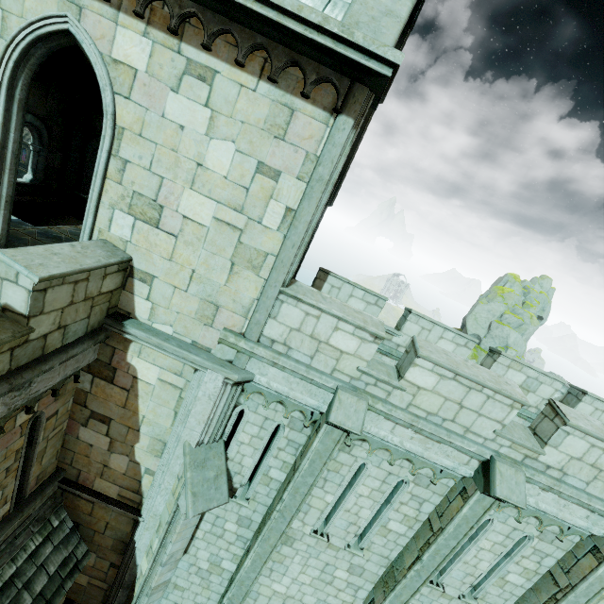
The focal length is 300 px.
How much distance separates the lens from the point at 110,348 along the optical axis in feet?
20.9

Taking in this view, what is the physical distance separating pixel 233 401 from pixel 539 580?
8540 mm

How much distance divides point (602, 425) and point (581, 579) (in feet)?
11.4

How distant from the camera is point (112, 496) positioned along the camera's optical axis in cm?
757

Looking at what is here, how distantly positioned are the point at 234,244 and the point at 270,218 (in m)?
0.82

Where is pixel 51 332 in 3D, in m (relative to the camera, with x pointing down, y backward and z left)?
(0.47, -4.64, 3.85)

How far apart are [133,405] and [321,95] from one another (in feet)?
23.5

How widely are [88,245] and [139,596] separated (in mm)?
8782

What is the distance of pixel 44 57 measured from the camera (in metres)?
5.16

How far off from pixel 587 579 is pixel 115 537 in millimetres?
11113

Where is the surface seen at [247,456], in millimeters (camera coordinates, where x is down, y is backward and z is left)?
(3612, -7070, 1270)

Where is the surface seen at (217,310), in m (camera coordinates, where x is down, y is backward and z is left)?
(0.18, -5.92, 1.66)

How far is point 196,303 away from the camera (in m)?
5.92

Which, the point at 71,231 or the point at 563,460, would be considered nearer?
the point at 563,460

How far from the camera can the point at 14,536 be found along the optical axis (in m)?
6.42

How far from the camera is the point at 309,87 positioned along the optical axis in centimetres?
466

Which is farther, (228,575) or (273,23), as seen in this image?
(228,575)

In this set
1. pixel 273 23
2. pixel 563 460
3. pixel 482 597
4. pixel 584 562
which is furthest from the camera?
pixel 482 597

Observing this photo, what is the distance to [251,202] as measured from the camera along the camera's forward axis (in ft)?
17.4

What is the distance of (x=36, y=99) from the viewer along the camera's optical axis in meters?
8.82

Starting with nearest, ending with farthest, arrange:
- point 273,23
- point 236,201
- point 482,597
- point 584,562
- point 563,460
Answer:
point 273,23 → point 236,201 → point 563,460 → point 584,562 → point 482,597

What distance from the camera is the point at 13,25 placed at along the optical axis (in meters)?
4.88
